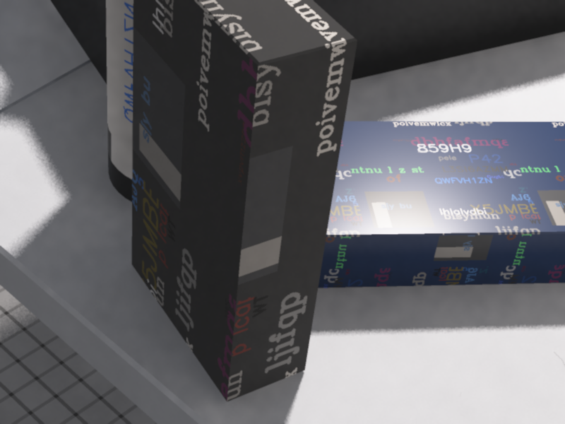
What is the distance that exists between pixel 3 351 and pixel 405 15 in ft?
2.774

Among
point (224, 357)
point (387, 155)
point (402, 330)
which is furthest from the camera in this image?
point (387, 155)

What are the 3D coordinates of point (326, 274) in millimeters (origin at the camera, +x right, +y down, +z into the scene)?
(21, 30, 530)

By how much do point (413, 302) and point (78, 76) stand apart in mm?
246

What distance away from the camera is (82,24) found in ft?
2.150

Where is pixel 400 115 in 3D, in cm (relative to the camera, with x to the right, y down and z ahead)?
(6.8, -5.6, 65.0)

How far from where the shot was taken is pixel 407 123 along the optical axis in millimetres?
586

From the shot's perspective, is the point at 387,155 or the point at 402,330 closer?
the point at 402,330

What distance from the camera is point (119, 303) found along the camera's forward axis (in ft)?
1.696

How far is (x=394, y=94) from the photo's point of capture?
666 millimetres

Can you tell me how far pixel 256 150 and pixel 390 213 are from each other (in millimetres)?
152

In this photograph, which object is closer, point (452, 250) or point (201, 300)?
point (201, 300)

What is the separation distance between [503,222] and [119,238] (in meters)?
0.186

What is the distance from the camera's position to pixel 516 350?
517 mm

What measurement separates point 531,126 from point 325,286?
149 millimetres

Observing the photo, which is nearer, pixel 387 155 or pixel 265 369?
pixel 265 369

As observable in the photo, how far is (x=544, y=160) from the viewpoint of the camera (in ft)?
1.877

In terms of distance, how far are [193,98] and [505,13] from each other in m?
0.336

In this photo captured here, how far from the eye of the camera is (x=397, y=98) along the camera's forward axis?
663 millimetres

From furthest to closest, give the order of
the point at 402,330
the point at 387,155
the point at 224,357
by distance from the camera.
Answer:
the point at 387,155, the point at 402,330, the point at 224,357

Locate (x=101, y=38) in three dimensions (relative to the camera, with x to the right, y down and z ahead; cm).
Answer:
(-10.2, -9.7, 63.0)

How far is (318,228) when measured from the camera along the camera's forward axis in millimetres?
438

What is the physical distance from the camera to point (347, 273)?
0.531 metres
